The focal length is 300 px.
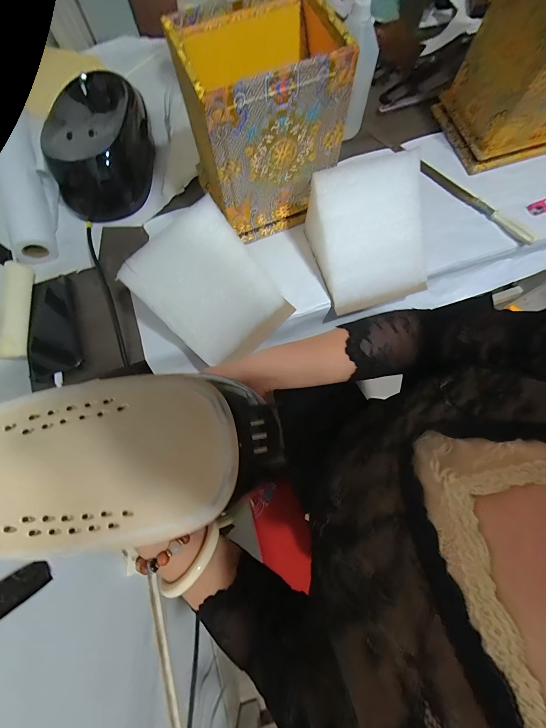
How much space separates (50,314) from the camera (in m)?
0.584

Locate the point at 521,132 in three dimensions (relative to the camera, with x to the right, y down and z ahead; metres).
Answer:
(0.413, -0.385, 0.502)

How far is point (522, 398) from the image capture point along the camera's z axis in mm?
220

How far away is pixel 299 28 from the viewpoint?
378mm

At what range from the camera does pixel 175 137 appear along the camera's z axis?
545mm

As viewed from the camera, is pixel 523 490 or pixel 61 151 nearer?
pixel 523 490

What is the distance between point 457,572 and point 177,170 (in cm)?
66.2

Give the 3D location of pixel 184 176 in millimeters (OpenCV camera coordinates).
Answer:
(-160, -338, 544)

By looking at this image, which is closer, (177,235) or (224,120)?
(224,120)

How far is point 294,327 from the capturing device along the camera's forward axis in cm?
49.8

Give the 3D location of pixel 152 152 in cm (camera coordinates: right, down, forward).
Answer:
(-23.0, -40.5, 57.8)

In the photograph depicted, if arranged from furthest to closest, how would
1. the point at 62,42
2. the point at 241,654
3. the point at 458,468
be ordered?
the point at 62,42 → the point at 241,654 → the point at 458,468

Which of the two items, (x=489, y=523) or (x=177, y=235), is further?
(x=177, y=235)

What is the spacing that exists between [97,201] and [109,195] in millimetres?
25

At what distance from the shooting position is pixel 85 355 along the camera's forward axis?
1.550 feet

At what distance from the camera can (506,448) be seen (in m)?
0.204

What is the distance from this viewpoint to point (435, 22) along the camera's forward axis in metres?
0.661

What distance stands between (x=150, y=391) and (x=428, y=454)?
0.222 metres

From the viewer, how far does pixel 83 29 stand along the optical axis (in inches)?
24.74

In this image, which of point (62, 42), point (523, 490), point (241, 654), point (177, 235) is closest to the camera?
point (523, 490)

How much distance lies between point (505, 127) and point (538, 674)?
26.55 inches

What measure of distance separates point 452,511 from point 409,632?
75mm
